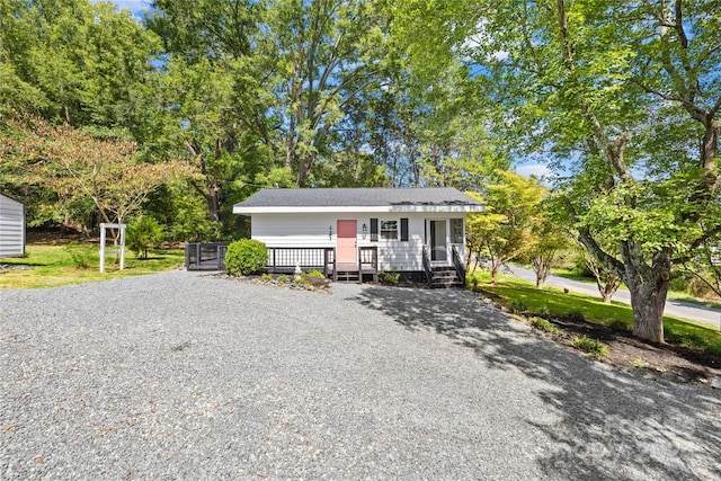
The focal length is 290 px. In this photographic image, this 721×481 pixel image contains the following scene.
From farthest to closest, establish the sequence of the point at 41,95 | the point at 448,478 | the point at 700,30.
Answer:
the point at 41,95 → the point at 700,30 → the point at 448,478

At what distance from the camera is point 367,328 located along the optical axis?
5867 millimetres

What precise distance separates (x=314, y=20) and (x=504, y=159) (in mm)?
17698

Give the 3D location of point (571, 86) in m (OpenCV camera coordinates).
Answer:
(4.01, -2.93, 5.50)

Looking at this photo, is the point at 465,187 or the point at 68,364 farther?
the point at 465,187

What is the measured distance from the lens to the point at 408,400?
3.52m

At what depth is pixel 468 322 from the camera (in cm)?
670

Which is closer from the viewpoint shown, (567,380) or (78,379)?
(78,379)

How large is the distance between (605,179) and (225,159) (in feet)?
65.3

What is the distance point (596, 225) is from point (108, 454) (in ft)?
26.1

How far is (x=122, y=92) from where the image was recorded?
18.7 metres

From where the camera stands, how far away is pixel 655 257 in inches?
256

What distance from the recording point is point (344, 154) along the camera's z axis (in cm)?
2458

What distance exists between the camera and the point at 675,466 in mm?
2846

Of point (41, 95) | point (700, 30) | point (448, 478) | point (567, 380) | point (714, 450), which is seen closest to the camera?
point (448, 478)

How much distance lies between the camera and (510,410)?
3494mm

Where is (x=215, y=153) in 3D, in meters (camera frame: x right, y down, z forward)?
(-10.72, -6.43, 21.45)

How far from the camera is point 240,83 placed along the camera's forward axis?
18375mm

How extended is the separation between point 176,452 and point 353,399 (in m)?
1.77

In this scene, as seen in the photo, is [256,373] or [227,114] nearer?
[256,373]

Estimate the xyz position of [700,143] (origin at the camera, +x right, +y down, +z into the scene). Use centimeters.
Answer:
(802, -229, 684)

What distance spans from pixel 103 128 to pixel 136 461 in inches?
869

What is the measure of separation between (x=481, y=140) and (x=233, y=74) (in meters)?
16.9
